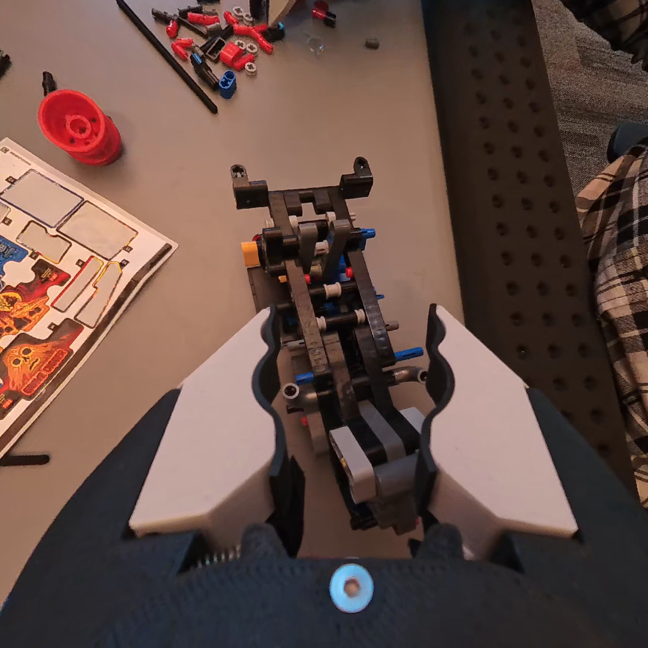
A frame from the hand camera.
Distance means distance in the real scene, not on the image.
The segment joining pixel (316, 540) and pixel (38, 234) has a length of 22.3 centimetres.
The z-distance from the camera to pixel (206, 431) is 8.0 centimetres.
Pixel (76, 451) appears at a camera distance of 18.3 centimetres.
Pixel (38, 234) has a depth from the camera of 20.7 centimetres.
Pixel (117, 362) has a depth from the camera of 19.7 centimetres.
Between pixel (100, 288) and pixel (240, 612), the lens is nearest to pixel (240, 612).
From where the picture was taken, pixel (316, 540) is about 18.5 centimetres away.
